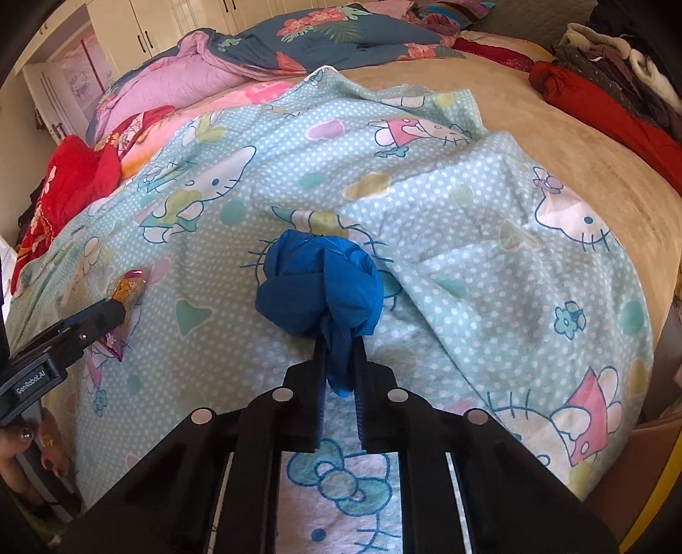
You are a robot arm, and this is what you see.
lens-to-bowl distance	no bowl in this image
can see the blue wad	yes
